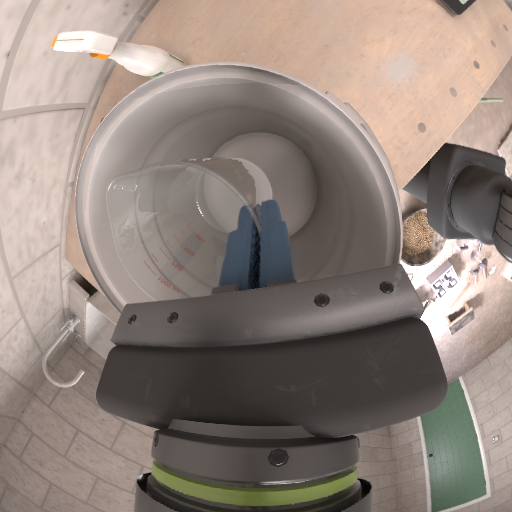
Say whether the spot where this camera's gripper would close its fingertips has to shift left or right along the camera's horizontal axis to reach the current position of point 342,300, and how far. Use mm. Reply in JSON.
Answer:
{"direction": "right", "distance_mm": 21}

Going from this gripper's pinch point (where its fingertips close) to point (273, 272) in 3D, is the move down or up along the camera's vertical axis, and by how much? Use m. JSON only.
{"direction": "down", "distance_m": 0.036}

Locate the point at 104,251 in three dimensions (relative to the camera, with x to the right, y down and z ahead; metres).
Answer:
(-0.163, -0.005, 0.197)

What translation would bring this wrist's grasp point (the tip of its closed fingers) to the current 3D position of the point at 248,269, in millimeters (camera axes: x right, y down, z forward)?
(-7, 35, -52)

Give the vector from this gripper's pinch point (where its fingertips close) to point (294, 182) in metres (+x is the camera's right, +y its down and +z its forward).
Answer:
(0.062, -0.096, 0.204)

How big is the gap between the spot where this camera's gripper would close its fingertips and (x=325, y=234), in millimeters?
166

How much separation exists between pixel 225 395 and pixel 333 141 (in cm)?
16.0

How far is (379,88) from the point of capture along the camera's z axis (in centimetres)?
24.6

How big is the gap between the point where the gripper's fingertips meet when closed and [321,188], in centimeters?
21.0

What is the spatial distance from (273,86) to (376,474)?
3654mm

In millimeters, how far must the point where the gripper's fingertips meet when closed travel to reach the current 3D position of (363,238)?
94

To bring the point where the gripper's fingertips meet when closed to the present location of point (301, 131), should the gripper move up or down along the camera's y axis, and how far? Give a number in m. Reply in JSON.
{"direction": "up", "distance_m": 0.088}

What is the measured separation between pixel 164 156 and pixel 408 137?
38.3 centimetres

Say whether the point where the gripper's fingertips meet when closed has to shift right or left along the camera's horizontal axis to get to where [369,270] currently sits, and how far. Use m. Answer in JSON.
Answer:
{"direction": "right", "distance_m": 0.033}

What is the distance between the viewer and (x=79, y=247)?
0.539 metres

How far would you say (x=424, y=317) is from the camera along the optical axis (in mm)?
1502

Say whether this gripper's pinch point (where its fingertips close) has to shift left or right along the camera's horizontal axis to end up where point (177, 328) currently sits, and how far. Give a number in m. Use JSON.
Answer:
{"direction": "left", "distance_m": 0.030}

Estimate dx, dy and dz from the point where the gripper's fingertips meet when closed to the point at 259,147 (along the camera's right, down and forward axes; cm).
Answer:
(0.2, -15.1, 18.3)

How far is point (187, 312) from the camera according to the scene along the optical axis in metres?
0.072

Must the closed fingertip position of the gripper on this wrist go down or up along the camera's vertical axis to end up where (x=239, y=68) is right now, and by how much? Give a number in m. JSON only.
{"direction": "up", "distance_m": 0.079}
